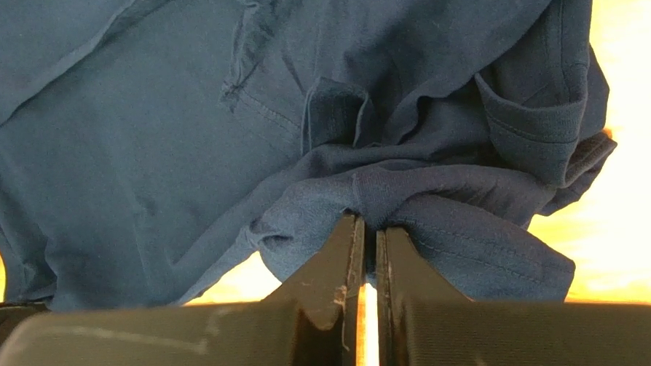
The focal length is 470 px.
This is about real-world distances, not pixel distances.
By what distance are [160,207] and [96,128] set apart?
8.1 centimetres

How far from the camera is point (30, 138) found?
0.428 meters

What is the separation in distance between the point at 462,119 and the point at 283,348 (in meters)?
0.196

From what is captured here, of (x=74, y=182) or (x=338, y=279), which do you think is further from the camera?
(x=74, y=182)

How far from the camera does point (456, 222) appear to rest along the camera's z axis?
0.134 meters

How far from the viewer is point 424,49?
0.781ft

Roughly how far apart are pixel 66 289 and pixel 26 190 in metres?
0.097

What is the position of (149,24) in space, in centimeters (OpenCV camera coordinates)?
(-11.7, -10.7, 32.5)

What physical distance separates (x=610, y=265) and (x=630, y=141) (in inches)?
2.90

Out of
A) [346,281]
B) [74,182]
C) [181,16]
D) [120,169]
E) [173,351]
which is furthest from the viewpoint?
[74,182]

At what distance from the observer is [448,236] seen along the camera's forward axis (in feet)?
0.433

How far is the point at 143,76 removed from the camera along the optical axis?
346 mm

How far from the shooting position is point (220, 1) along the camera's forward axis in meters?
0.293

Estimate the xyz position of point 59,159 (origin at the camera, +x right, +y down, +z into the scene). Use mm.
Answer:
(-224, -20, 421)

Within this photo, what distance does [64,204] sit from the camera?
0.439 meters

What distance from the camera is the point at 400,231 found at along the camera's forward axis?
0.389 ft

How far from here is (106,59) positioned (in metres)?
0.355

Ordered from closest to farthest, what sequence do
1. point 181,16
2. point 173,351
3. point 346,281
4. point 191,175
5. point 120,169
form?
1. point 173,351
2. point 346,281
3. point 181,16
4. point 191,175
5. point 120,169

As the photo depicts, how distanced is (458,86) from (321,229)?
0.112m

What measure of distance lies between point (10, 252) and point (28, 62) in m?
0.201

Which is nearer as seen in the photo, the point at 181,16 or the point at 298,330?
the point at 298,330

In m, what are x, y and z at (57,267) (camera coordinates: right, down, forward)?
(-0.245, 0.077, 0.460)

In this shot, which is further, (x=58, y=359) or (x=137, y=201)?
(x=137, y=201)
